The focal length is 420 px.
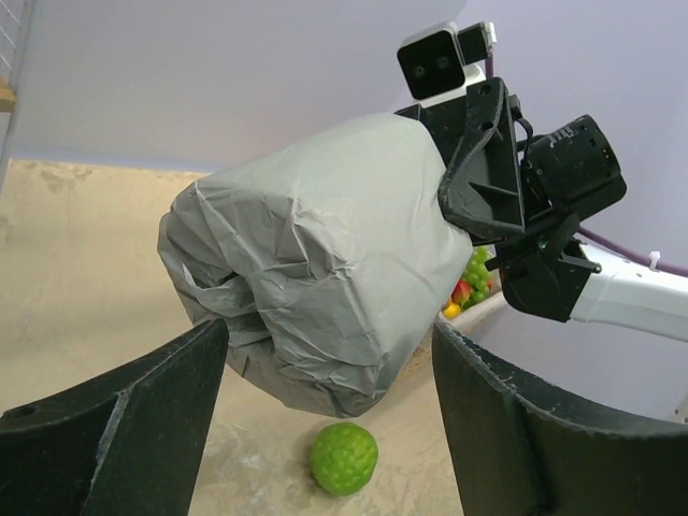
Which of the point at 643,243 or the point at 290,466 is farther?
the point at 643,243

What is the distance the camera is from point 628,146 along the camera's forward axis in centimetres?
70.5

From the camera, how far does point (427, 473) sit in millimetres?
571

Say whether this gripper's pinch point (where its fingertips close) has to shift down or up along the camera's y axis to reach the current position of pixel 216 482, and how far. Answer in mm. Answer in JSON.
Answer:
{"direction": "down", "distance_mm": 189}

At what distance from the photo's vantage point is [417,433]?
0.612 meters

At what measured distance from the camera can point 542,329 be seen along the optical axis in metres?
0.807

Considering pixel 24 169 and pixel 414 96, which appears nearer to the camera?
pixel 414 96

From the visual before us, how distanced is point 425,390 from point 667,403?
16.41 inches

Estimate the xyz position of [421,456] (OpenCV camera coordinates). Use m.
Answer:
(0.100, 0.275, 0.588)

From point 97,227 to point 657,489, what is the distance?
23.38 inches

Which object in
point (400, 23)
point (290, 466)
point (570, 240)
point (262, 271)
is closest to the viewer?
point (262, 271)

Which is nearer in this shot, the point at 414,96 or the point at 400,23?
the point at 414,96

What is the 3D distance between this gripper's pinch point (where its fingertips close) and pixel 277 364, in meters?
0.024

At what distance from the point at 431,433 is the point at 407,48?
539 mm

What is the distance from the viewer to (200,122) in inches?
26.18

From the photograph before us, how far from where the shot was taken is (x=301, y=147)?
16.2 cm

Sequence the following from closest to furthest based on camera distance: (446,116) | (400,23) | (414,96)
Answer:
(446,116) < (414,96) < (400,23)

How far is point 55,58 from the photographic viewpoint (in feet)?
1.560

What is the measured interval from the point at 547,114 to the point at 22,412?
87.1 centimetres

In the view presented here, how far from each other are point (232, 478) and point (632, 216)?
732 millimetres

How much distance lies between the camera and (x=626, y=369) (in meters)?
0.734

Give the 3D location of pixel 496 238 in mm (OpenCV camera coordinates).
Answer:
(85, -14, 244)

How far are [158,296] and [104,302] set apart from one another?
6.1 cm

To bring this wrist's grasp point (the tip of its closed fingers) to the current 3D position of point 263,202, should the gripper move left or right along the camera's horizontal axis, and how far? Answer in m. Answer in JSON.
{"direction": "left", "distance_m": 0.020}

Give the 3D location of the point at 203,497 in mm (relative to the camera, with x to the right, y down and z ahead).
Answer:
(-136, 218, 384)

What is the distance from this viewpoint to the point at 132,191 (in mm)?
599

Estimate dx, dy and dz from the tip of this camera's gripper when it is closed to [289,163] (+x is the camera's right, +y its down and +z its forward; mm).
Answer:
(-14, -59, 2)
